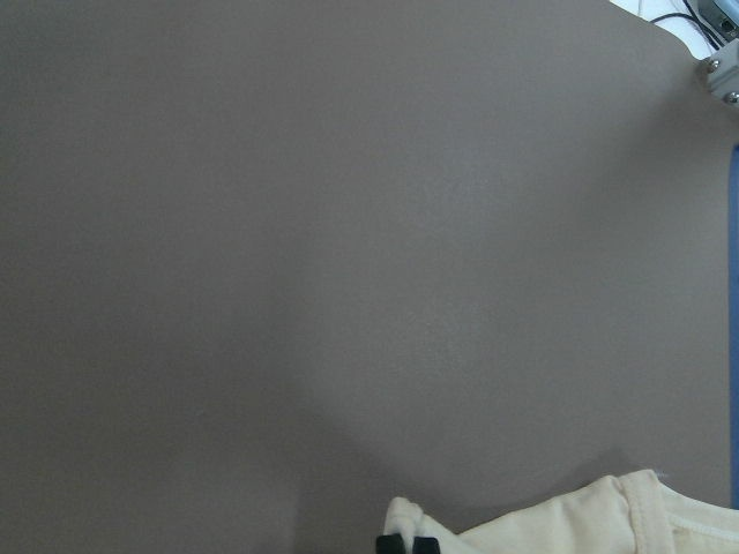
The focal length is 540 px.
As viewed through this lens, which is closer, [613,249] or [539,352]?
[539,352]

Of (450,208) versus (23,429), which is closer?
(23,429)

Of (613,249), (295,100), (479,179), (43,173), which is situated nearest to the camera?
(43,173)

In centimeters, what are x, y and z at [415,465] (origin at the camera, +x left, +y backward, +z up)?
(-1.8, -21.1, -7.3)

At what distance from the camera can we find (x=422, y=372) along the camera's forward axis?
22.5 centimetres

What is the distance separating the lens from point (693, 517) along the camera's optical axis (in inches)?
10.02

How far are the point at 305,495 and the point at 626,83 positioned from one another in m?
0.314

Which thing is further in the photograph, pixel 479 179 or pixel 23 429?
pixel 479 179

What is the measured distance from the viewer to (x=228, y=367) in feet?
0.640

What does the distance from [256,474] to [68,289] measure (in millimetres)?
91

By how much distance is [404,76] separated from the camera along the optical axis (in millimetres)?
271

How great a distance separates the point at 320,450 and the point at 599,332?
156 millimetres

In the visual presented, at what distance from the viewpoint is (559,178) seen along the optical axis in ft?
0.958

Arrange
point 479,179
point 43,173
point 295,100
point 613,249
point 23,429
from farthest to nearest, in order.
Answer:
point 613,249 → point 479,179 → point 295,100 → point 43,173 → point 23,429

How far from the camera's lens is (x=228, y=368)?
0.640 feet

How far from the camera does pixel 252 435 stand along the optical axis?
0.628ft

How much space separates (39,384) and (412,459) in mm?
134

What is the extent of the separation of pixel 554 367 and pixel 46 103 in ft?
0.784

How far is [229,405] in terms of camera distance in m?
0.191

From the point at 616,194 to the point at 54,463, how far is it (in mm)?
296

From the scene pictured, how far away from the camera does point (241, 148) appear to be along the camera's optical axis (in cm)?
22.4

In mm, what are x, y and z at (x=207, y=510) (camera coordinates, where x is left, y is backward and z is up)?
(54, -178, -77)

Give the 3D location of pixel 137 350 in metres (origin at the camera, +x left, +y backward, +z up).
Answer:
(0.080, -0.185, -0.024)
